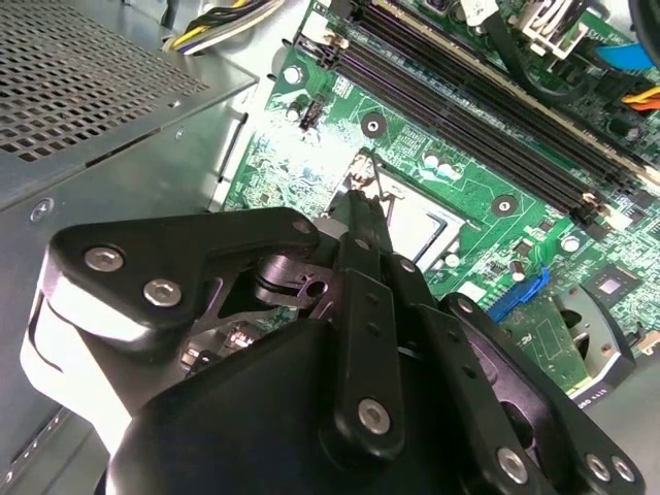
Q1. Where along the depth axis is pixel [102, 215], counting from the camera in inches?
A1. Estimated at 4.6 in.

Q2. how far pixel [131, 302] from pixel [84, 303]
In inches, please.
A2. Somewhere around 0.3 in.

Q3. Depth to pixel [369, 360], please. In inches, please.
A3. Looks like 2.9 in.

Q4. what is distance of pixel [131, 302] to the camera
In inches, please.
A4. Maybe 2.6 in.

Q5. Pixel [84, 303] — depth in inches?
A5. Roughly 2.6 in.

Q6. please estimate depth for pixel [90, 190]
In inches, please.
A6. Looks like 4.0 in.

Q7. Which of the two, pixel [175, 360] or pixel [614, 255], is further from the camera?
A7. Pixel [614, 255] is more distant.

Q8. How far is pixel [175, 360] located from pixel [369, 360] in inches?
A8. I'd say 1.4 in.

